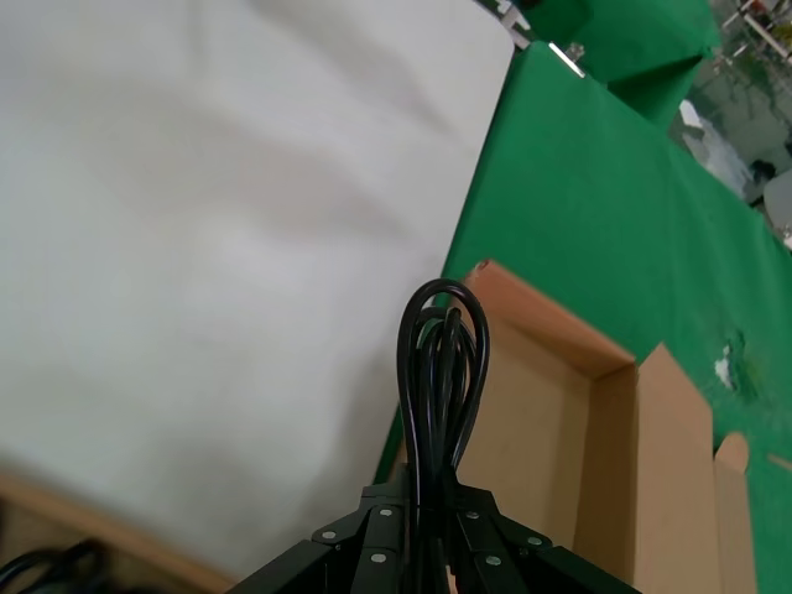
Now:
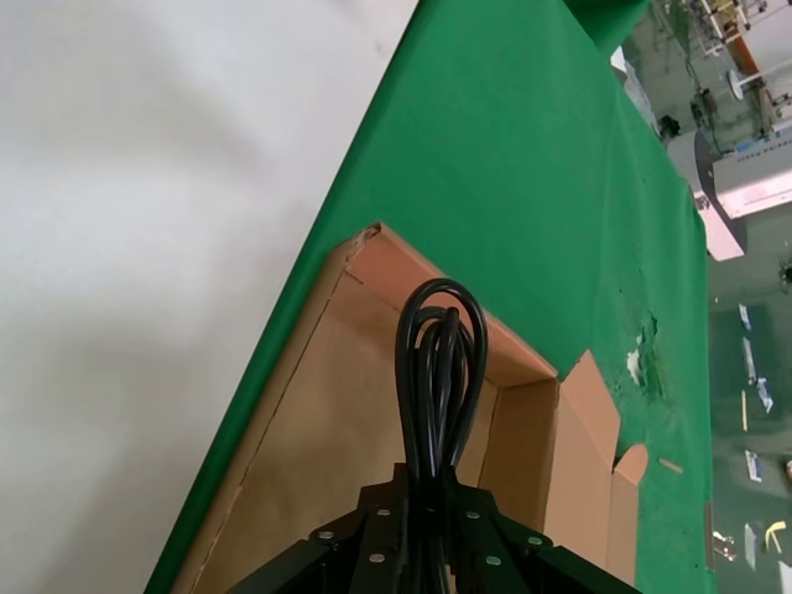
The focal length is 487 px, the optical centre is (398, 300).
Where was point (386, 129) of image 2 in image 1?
[483, 204]
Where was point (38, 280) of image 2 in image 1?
[309, 302]
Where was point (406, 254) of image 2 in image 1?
[508, 276]
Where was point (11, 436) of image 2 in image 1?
[307, 379]
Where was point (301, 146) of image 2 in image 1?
[430, 221]
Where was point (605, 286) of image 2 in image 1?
[682, 306]
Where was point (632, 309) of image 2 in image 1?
[714, 325]
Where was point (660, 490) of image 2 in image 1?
[772, 483]
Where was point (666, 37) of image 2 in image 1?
[743, 87]
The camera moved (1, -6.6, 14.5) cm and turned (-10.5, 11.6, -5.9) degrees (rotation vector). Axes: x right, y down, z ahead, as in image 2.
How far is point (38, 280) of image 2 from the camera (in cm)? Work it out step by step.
Same point in image 1: (309, 302)
Lens distortion: small
Without the rotation = (309, 302) rotated by (10.5, -11.6, 5.9) degrees = (204, 194)
Disparity in x = 204 − 38 = 166 px
Pixels from centre = 204 − 398 = -194 px
Depth = (focal length × move right − pixels from centre × move ahead) ÷ disparity = (487 × 1 − (-194) × 14.5) ÷ 166 = (487 − (-2813)) ÷ 166 = 3300 ÷ 166 = 19.9 cm
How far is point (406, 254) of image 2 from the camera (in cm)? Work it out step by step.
Same point in image 1: (508, 276)
Lens distortion: small
Without the rotation = (508, 276) rotated by (10.5, -11.6, 5.9) degrees = (415, 193)
Disparity in y = 193 − 254 = -61 px
Pixels from centre = 193 − 300 = -107 px
Depth = (focal length × move down − pixels from centre × move ahead) ÷ disparity = (487 × (-6.6) − (-107) × 14.5) ÷ (-61) = (-3214.2 − (-1551.5)) ÷ (-61) = -1662.7 ÷ (-61) = 27.3 cm
